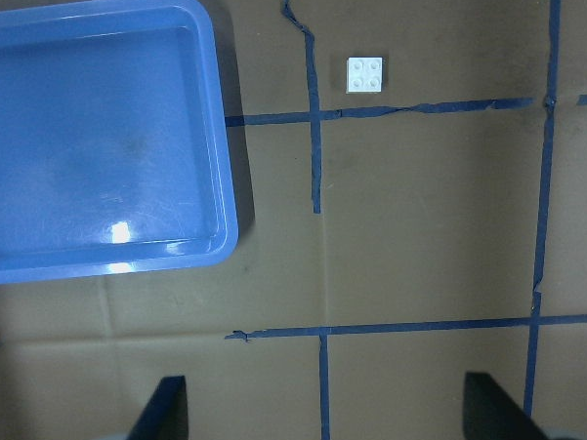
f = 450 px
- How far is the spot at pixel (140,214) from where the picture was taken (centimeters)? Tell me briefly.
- Roughly 48.9 cm from the viewpoint.
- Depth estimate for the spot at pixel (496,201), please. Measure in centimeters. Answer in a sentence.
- The spot at pixel (496,201) sits about 48.3 cm away.
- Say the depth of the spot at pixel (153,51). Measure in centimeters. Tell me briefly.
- Somewhere near 45.0 cm.
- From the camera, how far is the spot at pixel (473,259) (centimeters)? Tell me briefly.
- Roughly 49.8 cm from the viewpoint.
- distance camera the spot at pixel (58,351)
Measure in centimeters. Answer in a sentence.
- The camera is 53.0 cm from the spot at pixel (58,351).
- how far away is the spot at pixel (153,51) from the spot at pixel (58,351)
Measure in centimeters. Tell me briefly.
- Just about 36.0 cm.
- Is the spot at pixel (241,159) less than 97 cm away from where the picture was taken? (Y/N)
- Y
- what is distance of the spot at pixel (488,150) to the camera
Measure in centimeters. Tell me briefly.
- Around 47.0 cm.
